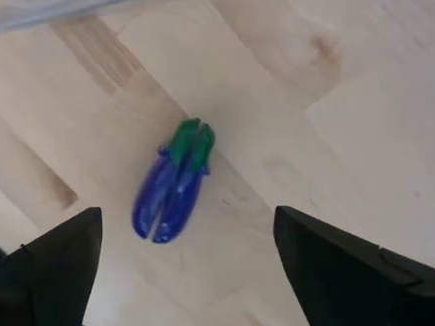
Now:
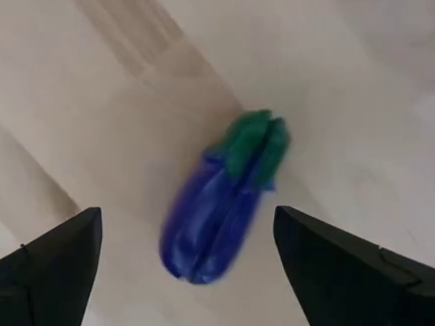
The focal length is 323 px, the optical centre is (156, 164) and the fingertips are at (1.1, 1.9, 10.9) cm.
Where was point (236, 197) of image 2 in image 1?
[180, 180]
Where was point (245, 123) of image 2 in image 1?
[183, 128]
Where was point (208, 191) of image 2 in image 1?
[162, 176]
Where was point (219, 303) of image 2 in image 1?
[177, 257]
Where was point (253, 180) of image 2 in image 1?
[190, 167]
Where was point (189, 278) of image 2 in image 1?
[152, 239]
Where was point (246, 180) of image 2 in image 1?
[185, 167]
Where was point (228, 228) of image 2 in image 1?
[177, 201]
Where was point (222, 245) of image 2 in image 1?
[174, 214]
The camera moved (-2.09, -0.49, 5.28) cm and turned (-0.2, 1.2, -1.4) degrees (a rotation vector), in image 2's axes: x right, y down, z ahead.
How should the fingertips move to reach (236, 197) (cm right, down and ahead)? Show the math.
In image 1: (180, 180)
Lens distortion: small
Corrected for the turn = (180, 180) rotated by (0.2, -1.2, 1.4) degrees = (173, 179)
Disparity in x = 173 - 236 = -63 px
Pixels from centre = 173 - 156 = 17 px
Depth = (focal length * move right - pixels from centre * move ahead) / disparity = (323 * (-2.09) - 17 * 5.28) / (-63) = (-675.07 - 89.76) / (-63) = -764.83 / (-63) = 12.1 cm
Right of the camera = (x - centre x) * depth / focal length = (236 - 156) * 12.1 / 323 = 3.0 cm
Down from the camera = (y - centre y) * depth / focal length = (197 - 164) * 12.1 / 323 = 1.2 cm
Offset = (right, down, depth) - fingertips = (3.0, 1.2, 12.1) - (1.1, 1.9, 10.9) = (1.9, -0.7, 1.2) cm
Would closing now pinch that exact spot? maybe
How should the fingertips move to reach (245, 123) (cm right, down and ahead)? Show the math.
In image 1: (183, 128)
Lens distortion: small
Corrected for the turn = (183, 128) rotated by (0.2, -1.2, 1.4) degrees = (177, 128)
Disparity in x = 177 - 245 = -68 px
Pixels from centre = 177 - 156 = 21 px
Depth = (focal length * move right - pixels from centre * move ahead) / disparity = (323 * (-2.09) - 21 * 5.28) / (-68) = (-675.07 - 110.88) / (-68) = -785.95 / (-68) = 11.6 cm
Right of the camera = (x - centre x) * depth / focal length = (245 - 156) * 11.6 / 323 = 3.2 cm
Down from the camera = (y - centre y) * depth / focal length = (123 - 164) * 11.6 / 323 = -1.5 cm
Offset = (right, down, depth) - fingertips = (3.2, -1.5, 11.6) - (1.1, 1.9, 10.9) = (2.1, -3.4, 0.7) cm
Would closing now pinch that exact spot? no
